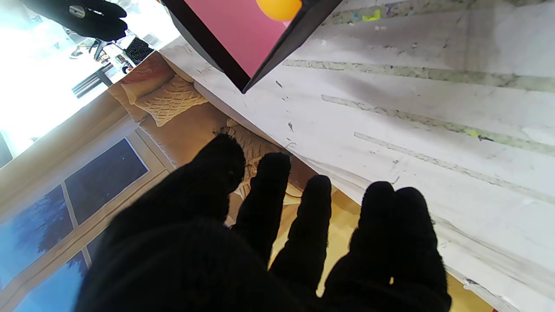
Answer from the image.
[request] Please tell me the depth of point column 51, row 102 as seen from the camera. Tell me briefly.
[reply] Somewhere near 308.1 cm.
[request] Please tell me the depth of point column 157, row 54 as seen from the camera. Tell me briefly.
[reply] Somewhere near 92.3 cm.
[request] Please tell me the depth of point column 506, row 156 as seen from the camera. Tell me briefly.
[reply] Somewhere near 15.7 cm.
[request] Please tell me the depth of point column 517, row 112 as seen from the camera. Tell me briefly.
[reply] Somewhere near 13.3 cm.
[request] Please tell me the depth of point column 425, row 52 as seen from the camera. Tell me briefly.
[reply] Somewhere near 14.6 cm.
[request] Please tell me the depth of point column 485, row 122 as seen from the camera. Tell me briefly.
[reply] Somewhere near 15.1 cm.
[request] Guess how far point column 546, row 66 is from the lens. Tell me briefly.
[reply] Point column 546, row 66 sits about 10.9 cm away.
